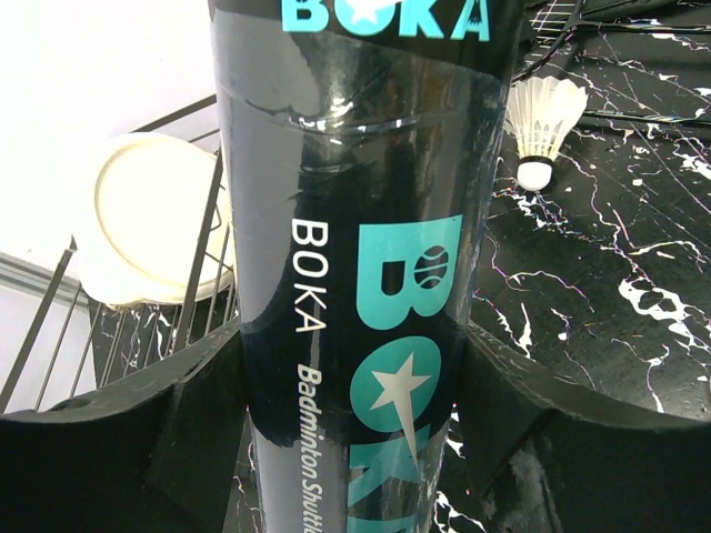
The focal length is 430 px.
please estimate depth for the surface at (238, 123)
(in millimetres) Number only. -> 83
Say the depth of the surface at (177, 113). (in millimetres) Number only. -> 506
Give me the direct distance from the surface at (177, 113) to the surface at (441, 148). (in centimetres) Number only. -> 51.0
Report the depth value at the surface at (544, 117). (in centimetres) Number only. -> 35.0
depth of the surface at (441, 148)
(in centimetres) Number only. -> 7.9
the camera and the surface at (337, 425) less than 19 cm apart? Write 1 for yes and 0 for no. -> 1
